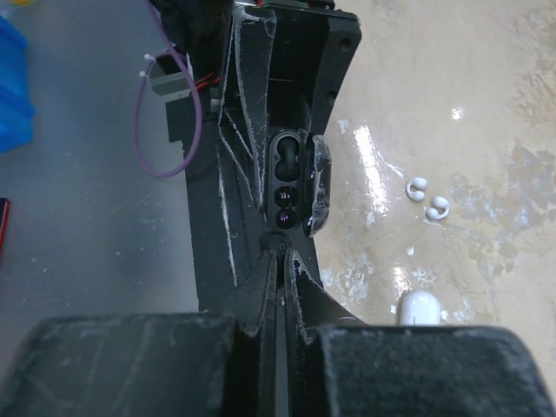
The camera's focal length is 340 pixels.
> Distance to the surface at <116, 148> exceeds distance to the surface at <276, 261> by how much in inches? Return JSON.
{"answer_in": 14.2}
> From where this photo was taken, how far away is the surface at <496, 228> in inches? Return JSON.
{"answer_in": 15.3}
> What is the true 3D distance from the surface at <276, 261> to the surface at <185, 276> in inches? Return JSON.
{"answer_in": 12.8}
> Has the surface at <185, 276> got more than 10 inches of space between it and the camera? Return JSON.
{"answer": true}
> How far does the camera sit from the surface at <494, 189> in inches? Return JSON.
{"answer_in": 15.8}
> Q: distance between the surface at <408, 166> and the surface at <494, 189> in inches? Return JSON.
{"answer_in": 4.0}
